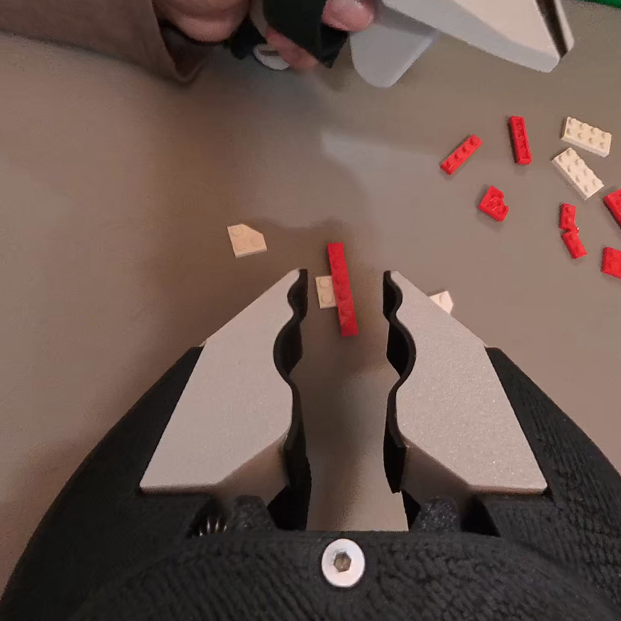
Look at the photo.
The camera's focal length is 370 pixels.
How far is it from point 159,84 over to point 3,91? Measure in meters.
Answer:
0.074 m.
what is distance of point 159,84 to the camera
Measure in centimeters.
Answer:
21.0 cm.
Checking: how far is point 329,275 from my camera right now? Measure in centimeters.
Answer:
18.9 cm.
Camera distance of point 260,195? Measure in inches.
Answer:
7.8 in.
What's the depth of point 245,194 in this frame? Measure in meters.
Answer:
0.198 m.
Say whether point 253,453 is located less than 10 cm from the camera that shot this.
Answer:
Yes.
